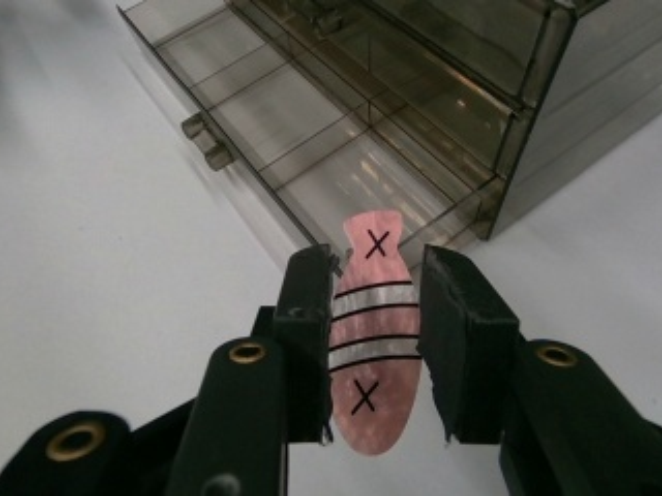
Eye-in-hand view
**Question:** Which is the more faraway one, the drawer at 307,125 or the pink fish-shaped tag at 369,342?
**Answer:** the drawer

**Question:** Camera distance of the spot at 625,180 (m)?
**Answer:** 0.200 m

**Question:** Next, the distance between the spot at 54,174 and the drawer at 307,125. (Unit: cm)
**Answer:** 13.7 cm

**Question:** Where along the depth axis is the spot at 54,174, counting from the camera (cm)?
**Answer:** 23.8 cm

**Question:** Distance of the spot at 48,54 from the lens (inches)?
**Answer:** 11.5 in

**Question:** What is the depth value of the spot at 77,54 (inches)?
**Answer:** 11.3 in

